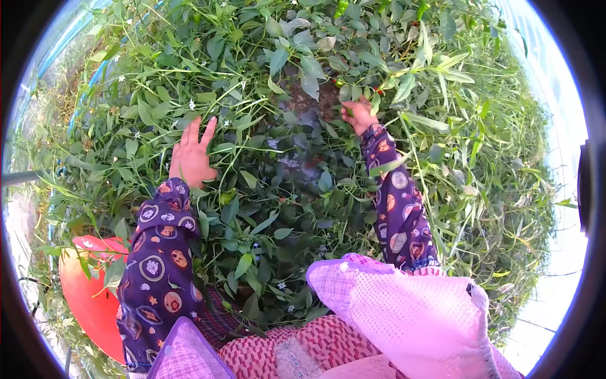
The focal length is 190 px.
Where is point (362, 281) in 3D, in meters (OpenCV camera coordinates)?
(0.054, 0.078, 0.143)

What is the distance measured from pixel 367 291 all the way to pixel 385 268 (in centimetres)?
3.4

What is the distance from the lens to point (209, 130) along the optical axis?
0.358 m

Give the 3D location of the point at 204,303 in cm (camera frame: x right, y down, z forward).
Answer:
(-14.2, 17.8, 23.4)

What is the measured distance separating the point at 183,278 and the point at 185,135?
28.1 centimetres

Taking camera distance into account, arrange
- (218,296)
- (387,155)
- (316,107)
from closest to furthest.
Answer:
(218,296) → (387,155) → (316,107)

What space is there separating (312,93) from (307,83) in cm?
2.0

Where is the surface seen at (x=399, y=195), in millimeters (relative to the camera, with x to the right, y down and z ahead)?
(182, 14, 314)

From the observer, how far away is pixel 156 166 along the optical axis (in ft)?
1.126

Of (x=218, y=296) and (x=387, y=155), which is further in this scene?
(x=387, y=155)

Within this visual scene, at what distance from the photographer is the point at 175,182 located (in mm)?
266

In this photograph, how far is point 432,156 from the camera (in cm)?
32.8

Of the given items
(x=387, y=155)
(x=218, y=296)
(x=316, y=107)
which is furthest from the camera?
(x=316, y=107)

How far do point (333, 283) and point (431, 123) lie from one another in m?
0.338

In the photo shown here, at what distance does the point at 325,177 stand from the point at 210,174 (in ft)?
0.745

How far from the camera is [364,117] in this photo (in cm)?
40.3

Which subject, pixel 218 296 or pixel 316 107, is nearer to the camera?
pixel 218 296

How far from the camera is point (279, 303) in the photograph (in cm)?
41.7

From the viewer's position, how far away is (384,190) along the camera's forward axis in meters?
0.332

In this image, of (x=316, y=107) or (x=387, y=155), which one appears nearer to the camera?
(x=387, y=155)

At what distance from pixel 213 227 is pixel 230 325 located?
18.4 centimetres

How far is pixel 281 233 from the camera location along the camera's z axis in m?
0.345

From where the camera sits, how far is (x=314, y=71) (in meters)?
0.299
